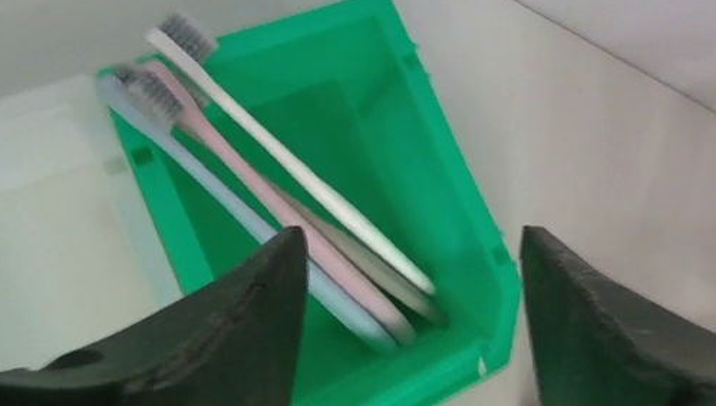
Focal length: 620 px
(1) which one closer to camera, pixel (603, 139) or pixel (434, 316)?
Solution: pixel (434, 316)
(2) which one closer to camera, pixel (676, 280) or pixel (56, 378)?
Solution: pixel (56, 378)
(3) which one closer to camera, pixel (66, 233) or pixel (683, 309)?
Solution: pixel (66, 233)
(4) what's the real distance pixel (5, 314) to pixel (676, 280)
Report lengths in inches. No need to be exact. Just the number.
Solution: 14
